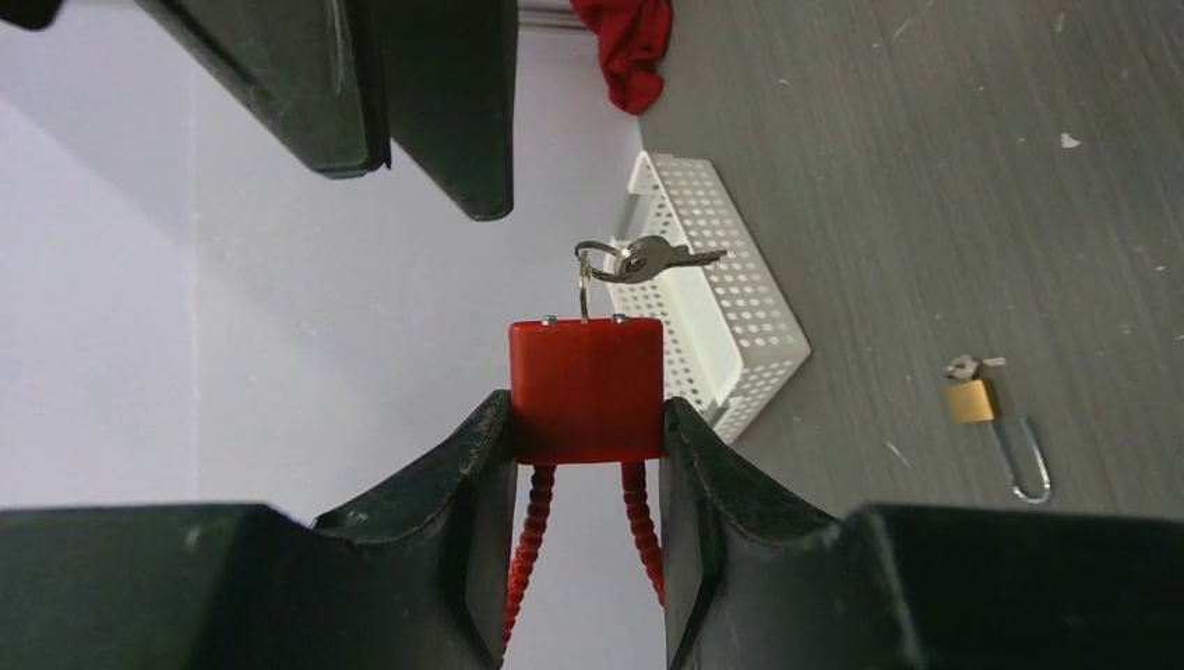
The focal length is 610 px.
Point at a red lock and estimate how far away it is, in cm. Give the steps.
Location: (585, 366)
Edge pixels: (511, 392), (661, 388)
Size in the image = sqrt((661 - 511)^2 + (392 - 388)^2) = 150 px
Real size: about 3.2 cm
Distance from the camera = focal length * real size / size in the image = 610 * 3.2 / 150 = 13.0 cm
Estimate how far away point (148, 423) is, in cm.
63.5
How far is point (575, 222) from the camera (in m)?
0.836
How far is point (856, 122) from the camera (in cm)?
47.2
